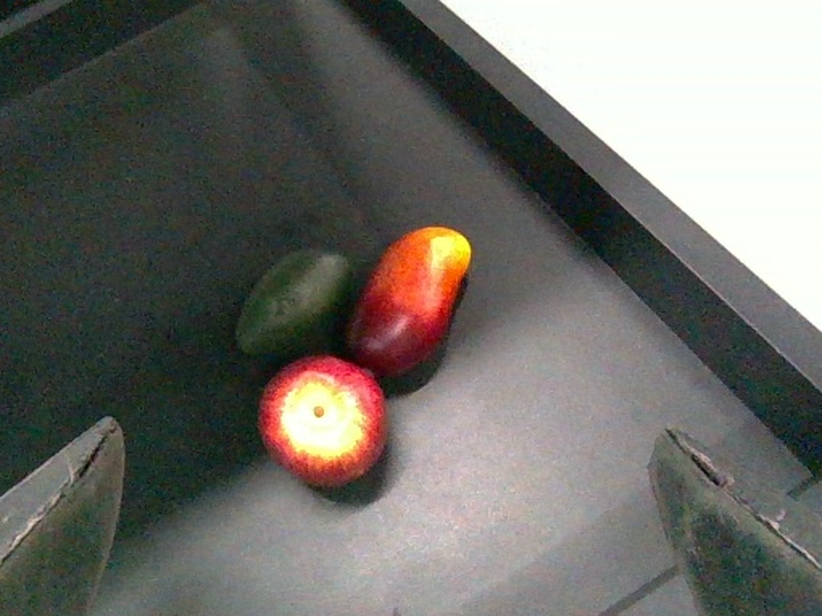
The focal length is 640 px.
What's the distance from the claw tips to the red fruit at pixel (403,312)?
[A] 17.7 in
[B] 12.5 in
[B] 12.5 in
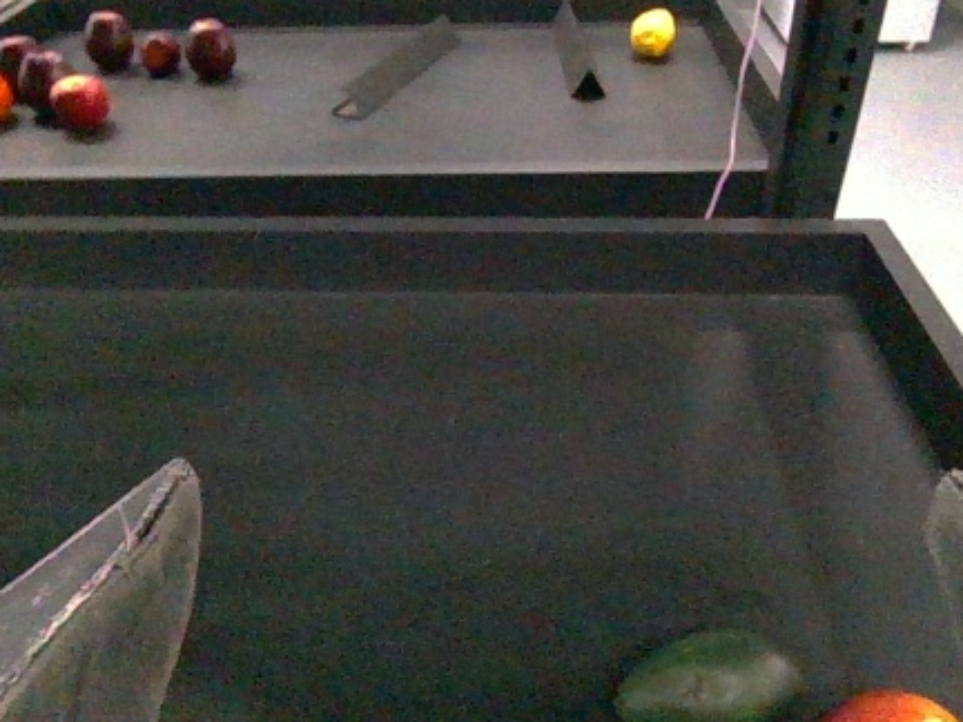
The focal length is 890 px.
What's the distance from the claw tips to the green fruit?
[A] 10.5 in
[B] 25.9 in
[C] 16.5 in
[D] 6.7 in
[C] 16.5 in
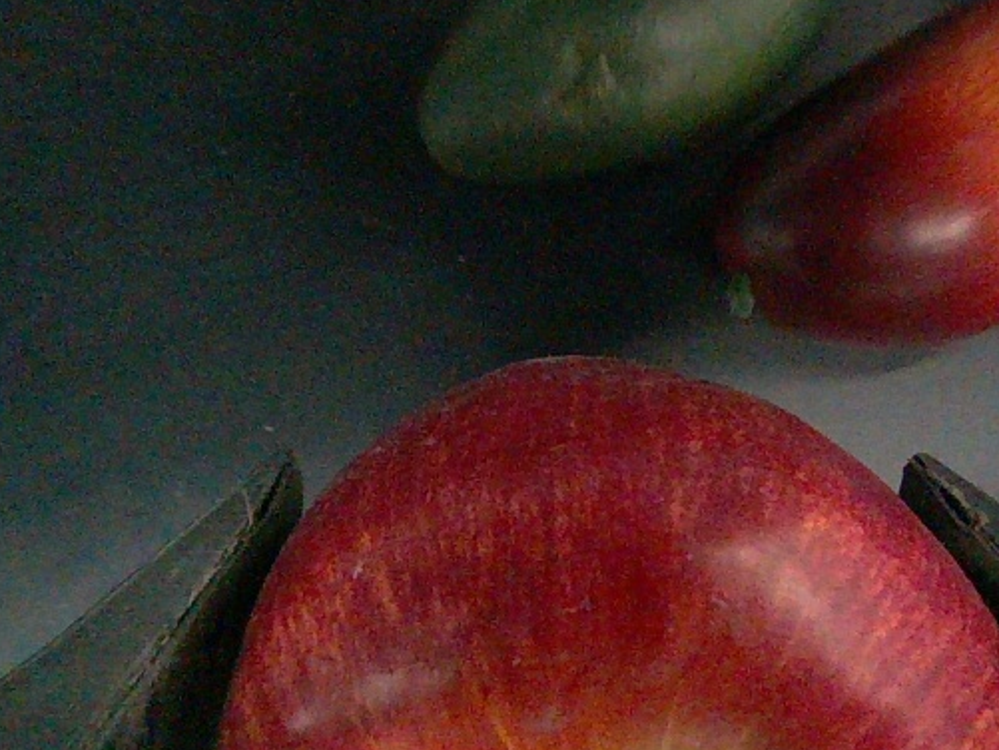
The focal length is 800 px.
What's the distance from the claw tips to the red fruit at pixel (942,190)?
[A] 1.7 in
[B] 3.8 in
[B] 3.8 in
